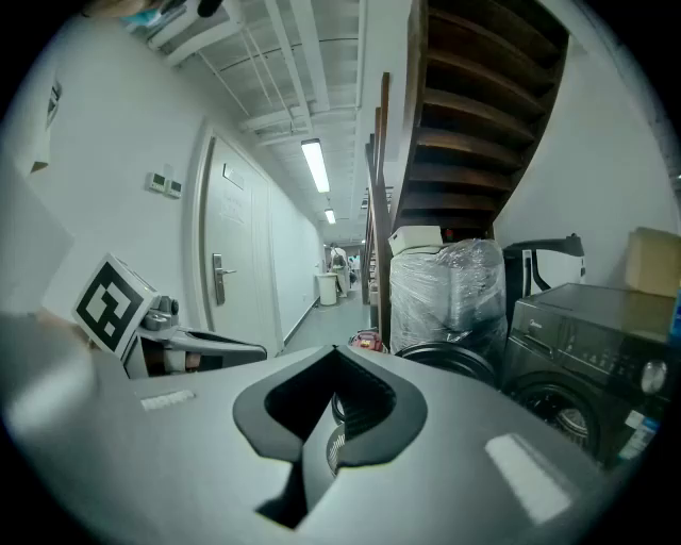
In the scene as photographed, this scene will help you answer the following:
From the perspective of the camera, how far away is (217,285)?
35.55 inches

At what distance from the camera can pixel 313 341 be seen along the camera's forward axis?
207.1 cm

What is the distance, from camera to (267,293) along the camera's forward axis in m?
1.658

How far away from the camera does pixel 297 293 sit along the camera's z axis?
268.5cm

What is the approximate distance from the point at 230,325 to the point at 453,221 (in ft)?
7.230

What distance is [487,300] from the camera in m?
0.598

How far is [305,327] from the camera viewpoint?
2582 mm

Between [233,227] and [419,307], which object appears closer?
[419,307]

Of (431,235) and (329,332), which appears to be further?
(329,332)

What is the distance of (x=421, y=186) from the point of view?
1157mm

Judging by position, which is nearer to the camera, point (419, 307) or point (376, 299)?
point (419, 307)

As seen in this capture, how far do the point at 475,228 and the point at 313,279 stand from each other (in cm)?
331.3

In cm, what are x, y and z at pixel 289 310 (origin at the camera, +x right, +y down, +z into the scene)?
(-72.0, 60.2, 227.3)

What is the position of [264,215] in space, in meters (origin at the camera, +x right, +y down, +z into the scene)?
(-0.831, -0.600, 1.656)

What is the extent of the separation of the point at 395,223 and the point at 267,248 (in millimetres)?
1374

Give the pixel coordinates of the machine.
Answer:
[579, 350]

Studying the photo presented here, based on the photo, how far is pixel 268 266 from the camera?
172.1cm

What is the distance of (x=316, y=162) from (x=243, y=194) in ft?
3.184
